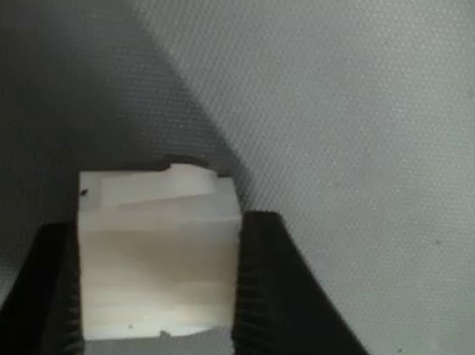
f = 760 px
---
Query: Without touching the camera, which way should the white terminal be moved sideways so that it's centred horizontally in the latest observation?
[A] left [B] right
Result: [B] right
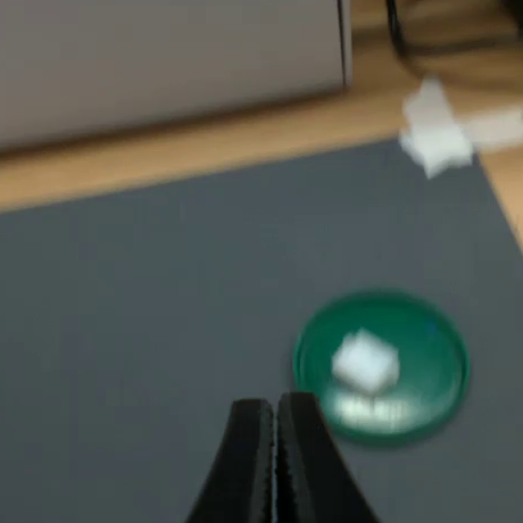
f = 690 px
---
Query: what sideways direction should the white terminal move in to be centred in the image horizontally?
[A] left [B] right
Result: [A] left
